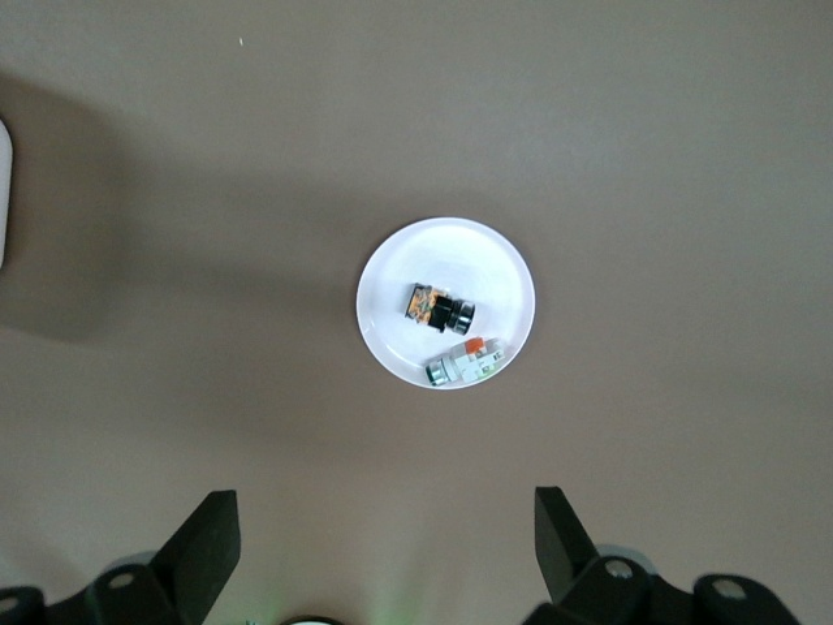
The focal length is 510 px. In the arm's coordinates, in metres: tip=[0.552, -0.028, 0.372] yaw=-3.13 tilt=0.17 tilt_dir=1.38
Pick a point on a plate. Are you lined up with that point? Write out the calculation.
Plate: at (452, 254)
Where the gripper would land: (418, 270)
Gap right in the picture ≈ 0.035 m
Gap up in the picture ≈ 0.016 m
Picture right, in the arm's axes = (cos(yaw), sin(yaw)) = (cos(-3.13), sin(-3.13)) = (-1.000, -0.012)
Picture up, in the arm's axes = (-sin(yaw), cos(yaw)) = (0.012, -1.000)
Move = gap right * picture right + gap up * picture up = 0.035 * (-1.000, -0.012) + 0.016 * (0.012, -1.000) = (-0.035, -0.016) m
New position = tip + move = (0.552, -0.028) + (-0.035, -0.016) = (0.517, -0.044) m
Length of the move = sqrt((-0.035)^2 + (-0.016)^2) = 0.038 m
Lined up (within 0.02 m)? 0.038 >= 0.02, so no
